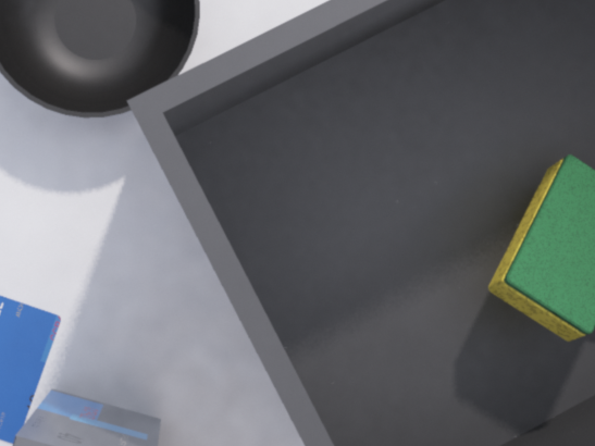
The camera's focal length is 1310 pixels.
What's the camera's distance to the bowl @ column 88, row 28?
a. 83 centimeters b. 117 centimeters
a.
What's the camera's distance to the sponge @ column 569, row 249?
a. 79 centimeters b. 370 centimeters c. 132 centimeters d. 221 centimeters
a.
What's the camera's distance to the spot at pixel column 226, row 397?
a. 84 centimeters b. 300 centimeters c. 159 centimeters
a.
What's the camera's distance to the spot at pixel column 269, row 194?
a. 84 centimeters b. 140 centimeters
a.
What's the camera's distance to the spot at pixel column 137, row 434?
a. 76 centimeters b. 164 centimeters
a.
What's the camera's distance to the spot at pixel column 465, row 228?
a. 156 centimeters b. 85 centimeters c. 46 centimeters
b.
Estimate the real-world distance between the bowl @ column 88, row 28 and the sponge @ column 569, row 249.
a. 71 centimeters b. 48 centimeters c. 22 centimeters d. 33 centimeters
d.
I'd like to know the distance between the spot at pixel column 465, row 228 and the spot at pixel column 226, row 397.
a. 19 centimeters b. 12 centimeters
a.
